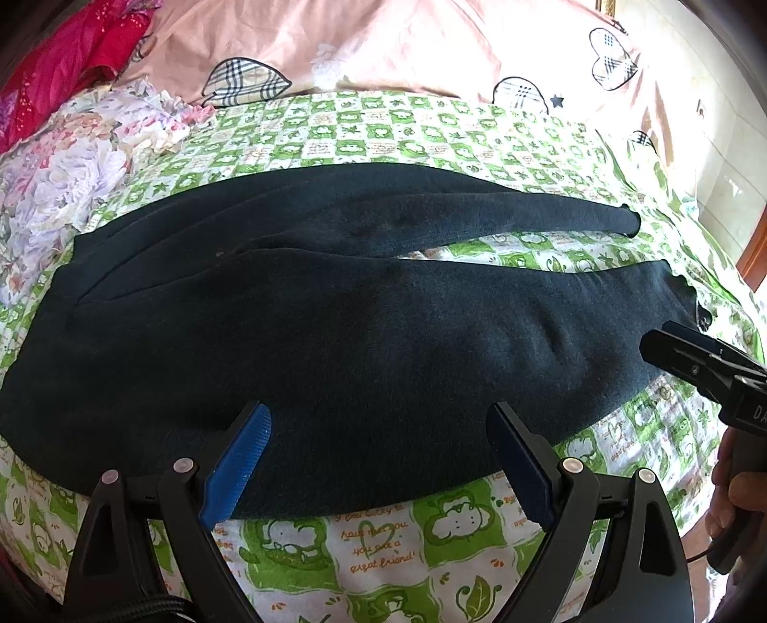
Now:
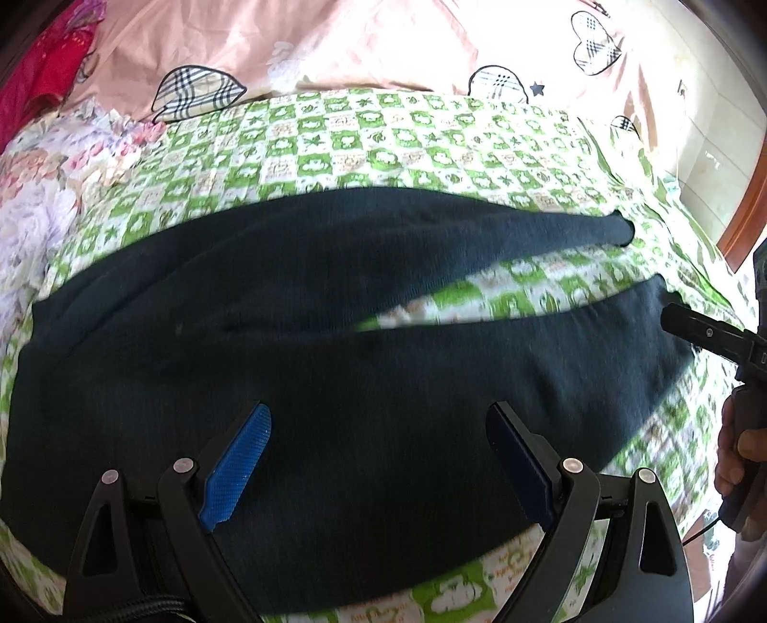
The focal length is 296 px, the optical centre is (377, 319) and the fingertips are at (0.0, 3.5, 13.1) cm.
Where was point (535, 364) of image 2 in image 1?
[541, 308]
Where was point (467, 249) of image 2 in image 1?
[480, 212]
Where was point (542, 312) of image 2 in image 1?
[548, 270]
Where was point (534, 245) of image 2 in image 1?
[542, 218]
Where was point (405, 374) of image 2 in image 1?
[421, 293]
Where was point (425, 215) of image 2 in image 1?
[446, 190]
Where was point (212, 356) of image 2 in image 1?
[249, 266]
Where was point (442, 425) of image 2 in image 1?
[454, 338]
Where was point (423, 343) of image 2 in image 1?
[438, 275]
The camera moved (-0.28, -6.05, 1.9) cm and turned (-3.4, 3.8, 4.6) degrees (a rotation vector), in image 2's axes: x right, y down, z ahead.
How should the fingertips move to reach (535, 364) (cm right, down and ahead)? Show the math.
In image 1: (541, 308)
Lens distortion: too large to triangulate
Depth by eye ≈ 17.9 cm
Right of the camera ≈ 10.7 cm
Down from the camera ≈ 3.0 cm
From the fingertips = (right, down, depth) - fingertips = (10.7, 3.0, 17.9) - (0.0, 3.5, 13.1) = (10.7, -0.5, 4.8) cm
Would the fingertips close on that exact spot? no
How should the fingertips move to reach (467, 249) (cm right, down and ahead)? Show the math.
In image 1: (480, 212)
Lens distortion: too large to triangulate
Depth by eye ≈ 22.2 cm
Right of the camera ≈ 7.1 cm
Down from the camera ≈ -5.5 cm
From the fingertips = (right, down, depth) - fingertips = (7.1, -5.5, 22.2) - (0.0, 3.5, 13.1) = (7.1, -9.0, 9.1) cm
Would the fingertips close on that exact spot? no
